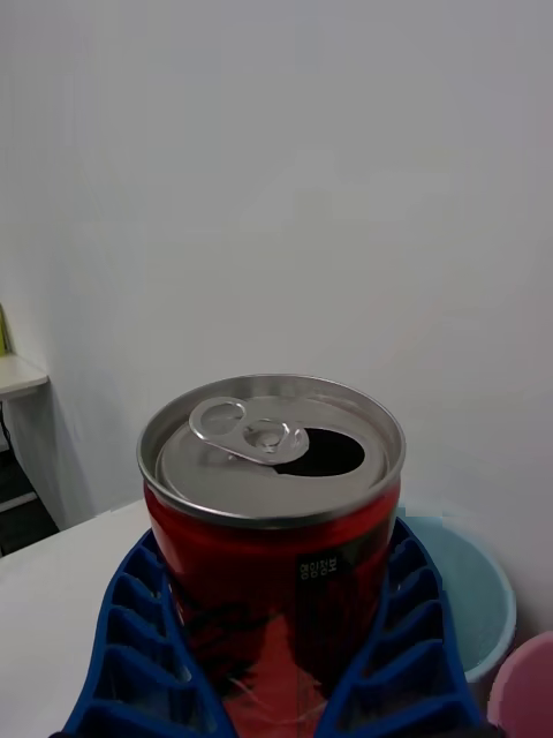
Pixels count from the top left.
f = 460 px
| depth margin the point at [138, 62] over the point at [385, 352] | 199 millimetres |
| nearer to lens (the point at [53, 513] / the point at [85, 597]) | the point at [85, 597] |
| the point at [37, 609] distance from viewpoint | 606 millimetres |
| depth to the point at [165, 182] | 575 millimetres |
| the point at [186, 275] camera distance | 587 millimetres |
